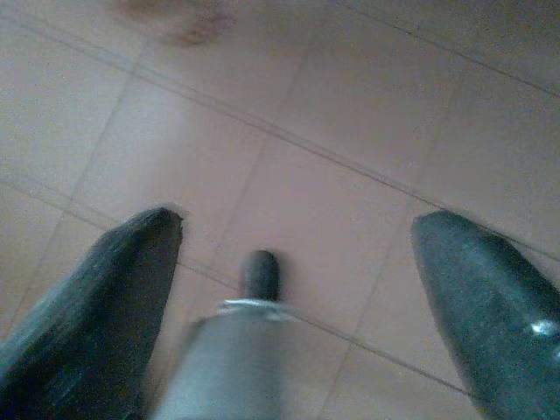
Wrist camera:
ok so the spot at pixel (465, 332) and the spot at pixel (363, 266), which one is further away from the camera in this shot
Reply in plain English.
The spot at pixel (363, 266), by depth.
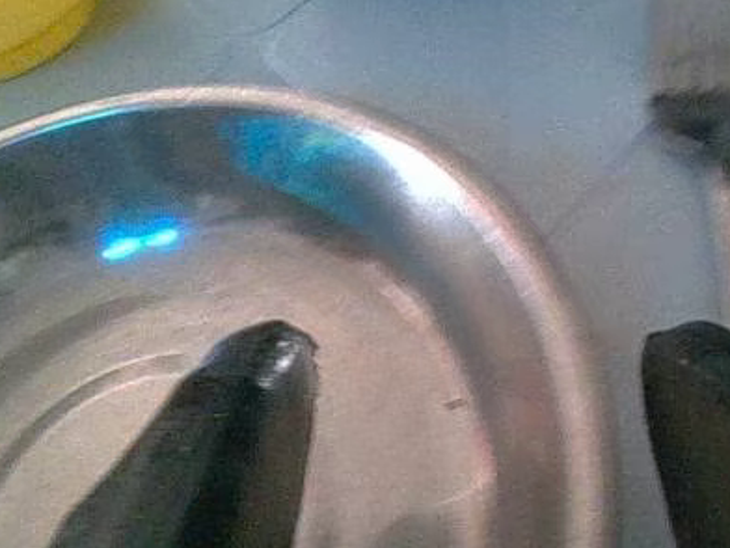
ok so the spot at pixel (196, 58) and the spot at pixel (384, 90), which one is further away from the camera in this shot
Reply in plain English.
The spot at pixel (196, 58), by depth.
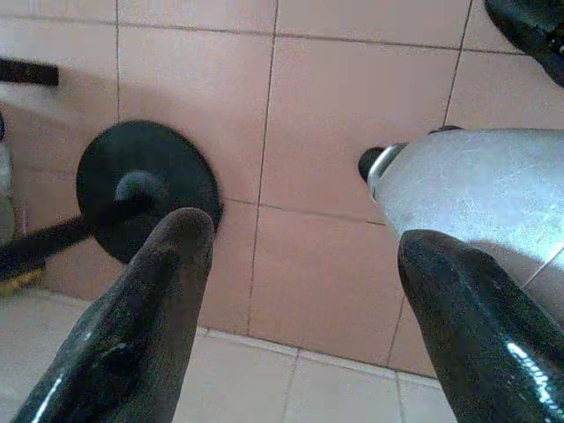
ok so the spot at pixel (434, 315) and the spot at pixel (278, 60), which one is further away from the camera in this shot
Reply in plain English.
The spot at pixel (278, 60), by depth.
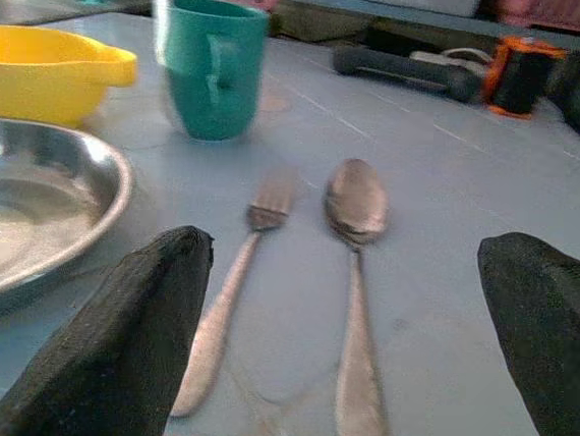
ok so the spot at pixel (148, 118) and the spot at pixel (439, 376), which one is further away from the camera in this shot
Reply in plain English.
The spot at pixel (148, 118), by depth.
